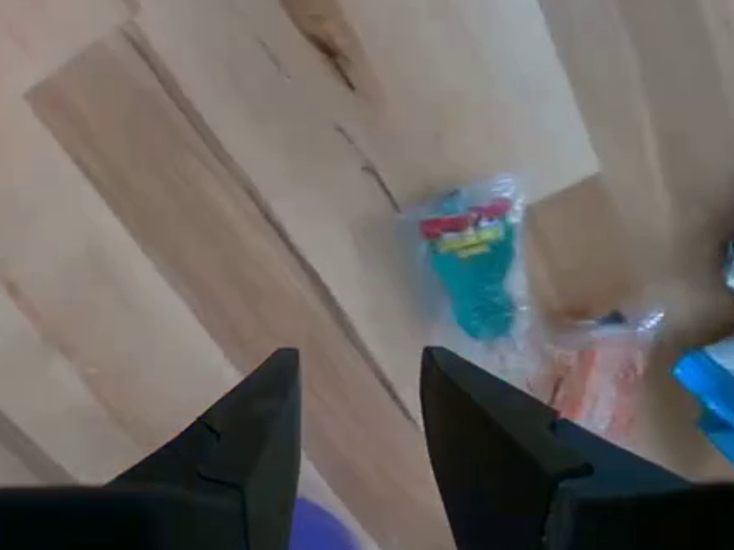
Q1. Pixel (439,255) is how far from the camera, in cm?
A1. The depth is 16.5 centimetres.

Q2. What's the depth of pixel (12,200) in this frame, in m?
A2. 0.160 metres.

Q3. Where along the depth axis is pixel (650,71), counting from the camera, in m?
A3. Depth: 0.156 metres.

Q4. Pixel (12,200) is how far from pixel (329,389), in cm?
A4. Just about 12.0 centimetres.

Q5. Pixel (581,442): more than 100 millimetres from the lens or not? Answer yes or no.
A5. no

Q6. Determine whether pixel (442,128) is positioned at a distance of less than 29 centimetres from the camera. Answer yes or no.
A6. yes

